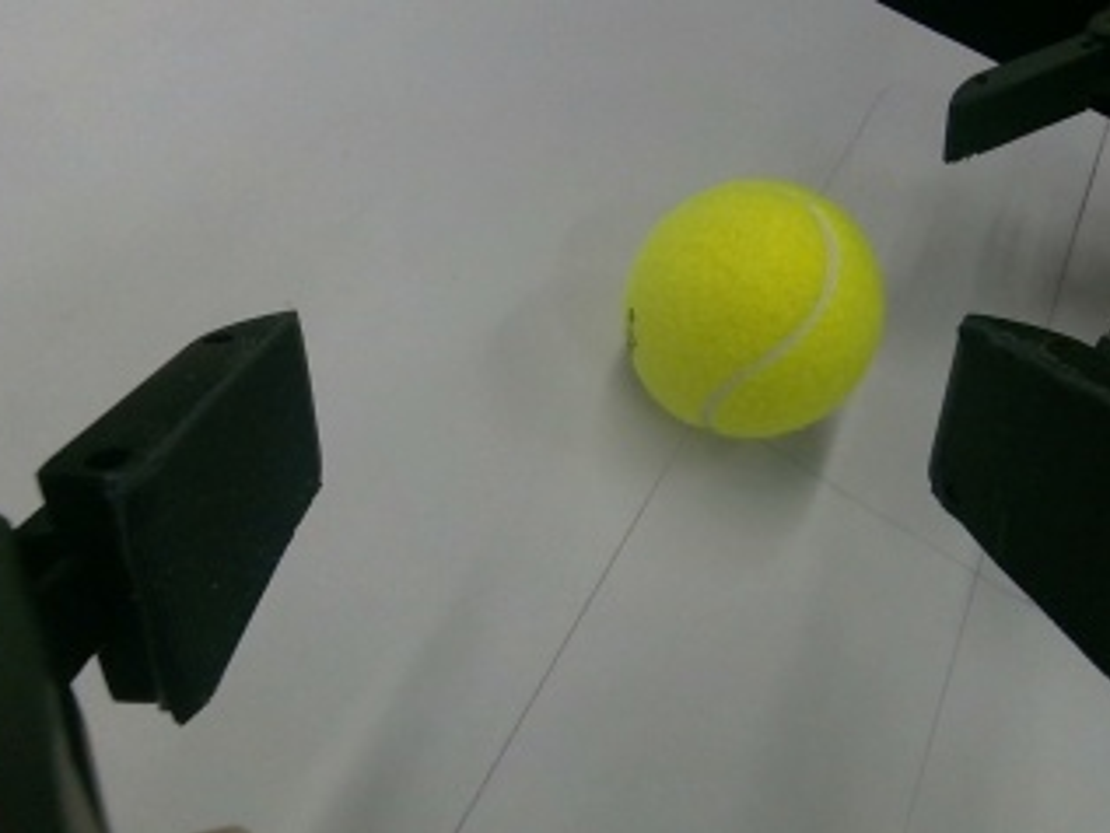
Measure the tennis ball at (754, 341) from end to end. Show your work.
Physical size ≈ 6.1 cm
Endpoints: (754, 183), (754, 435)
Size in pixels = 435 - 183 = 252 px
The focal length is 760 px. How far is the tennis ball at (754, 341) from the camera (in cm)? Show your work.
Depth = focal length * physical size / size in pixels = 760 * 6.1 / 252 = 18.4 cm
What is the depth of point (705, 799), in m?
0.174
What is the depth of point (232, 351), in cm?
8.6
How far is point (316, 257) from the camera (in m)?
0.222
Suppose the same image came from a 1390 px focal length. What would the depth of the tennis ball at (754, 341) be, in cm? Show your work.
Depth = focal length * physical size / size in pixels = 1390 * 6.1 / 252 = 33.6 cm
